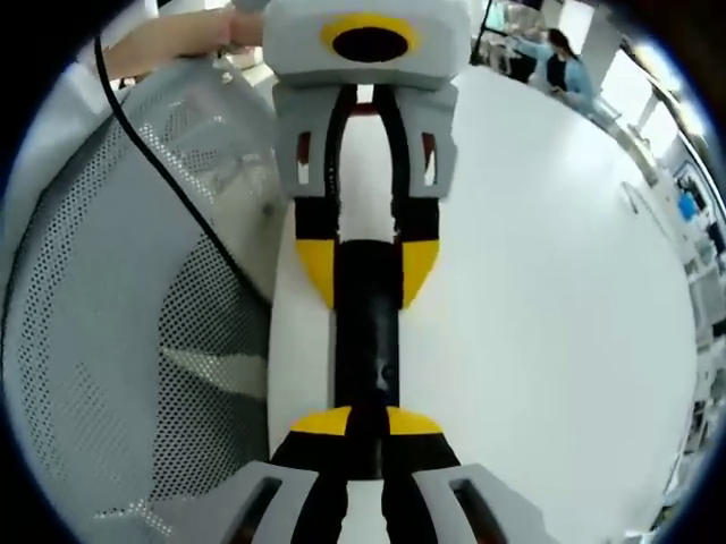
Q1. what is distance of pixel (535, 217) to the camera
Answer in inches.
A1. Approximately 7 inches.

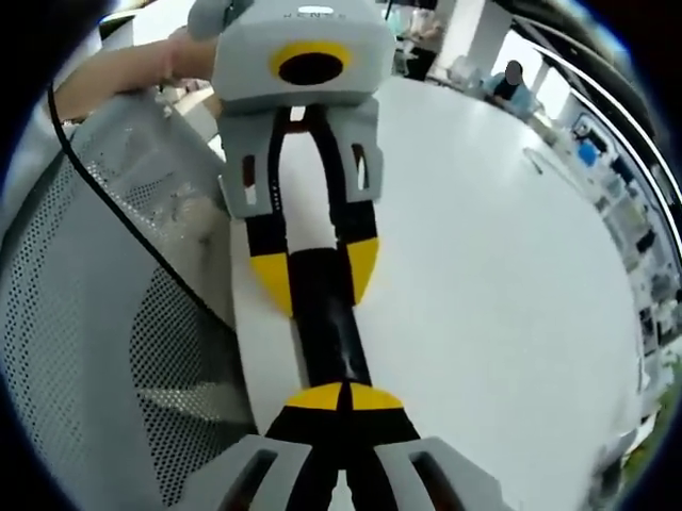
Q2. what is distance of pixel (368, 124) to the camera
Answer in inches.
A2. Approximately 4 inches.

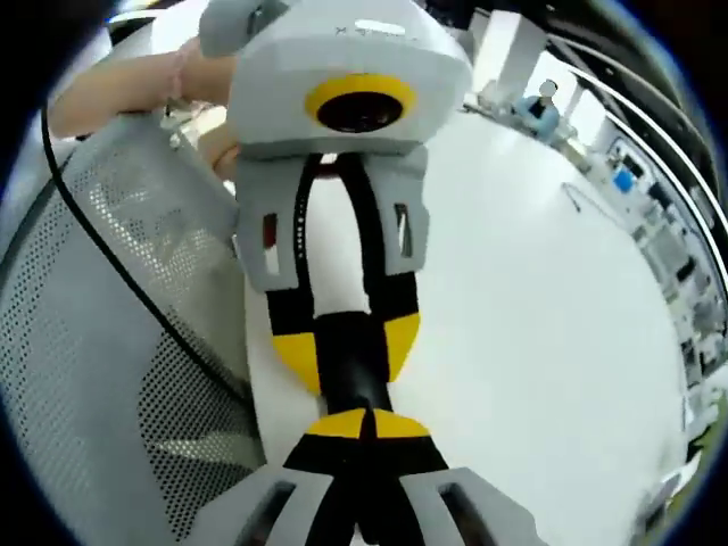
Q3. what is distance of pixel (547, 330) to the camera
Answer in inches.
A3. Approximately 7 inches.

